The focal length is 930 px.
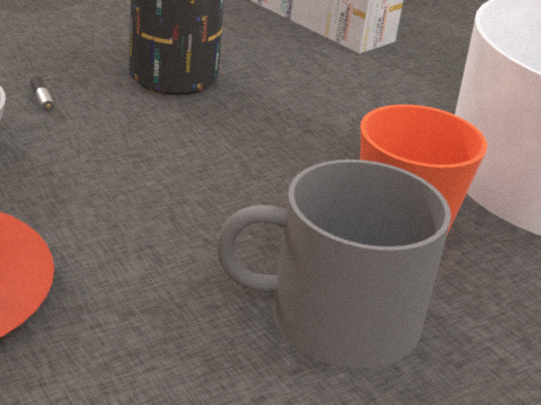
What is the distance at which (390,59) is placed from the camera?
2.918ft

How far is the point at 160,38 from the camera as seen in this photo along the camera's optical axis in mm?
746

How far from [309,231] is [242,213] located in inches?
1.80

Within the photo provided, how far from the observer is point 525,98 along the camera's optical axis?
0.623 metres

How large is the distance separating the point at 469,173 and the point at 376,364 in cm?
13.8

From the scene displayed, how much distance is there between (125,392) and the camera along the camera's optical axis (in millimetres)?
488

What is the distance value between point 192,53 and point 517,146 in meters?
0.273

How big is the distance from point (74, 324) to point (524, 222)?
326 mm

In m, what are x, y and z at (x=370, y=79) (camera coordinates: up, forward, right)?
(0.113, 0.847, 0.091)

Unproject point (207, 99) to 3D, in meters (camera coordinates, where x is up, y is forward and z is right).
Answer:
(0.087, 0.780, -0.053)

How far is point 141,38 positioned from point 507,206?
0.321 meters

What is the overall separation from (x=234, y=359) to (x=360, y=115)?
0.326m

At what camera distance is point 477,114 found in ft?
2.190

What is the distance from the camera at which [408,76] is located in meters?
0.860

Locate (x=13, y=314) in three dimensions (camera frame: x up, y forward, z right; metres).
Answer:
(-0.062, 0.511, -0.143)

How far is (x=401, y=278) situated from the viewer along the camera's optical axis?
49.2cm

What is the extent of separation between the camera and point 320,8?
0.909m

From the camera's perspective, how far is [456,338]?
0.554 m
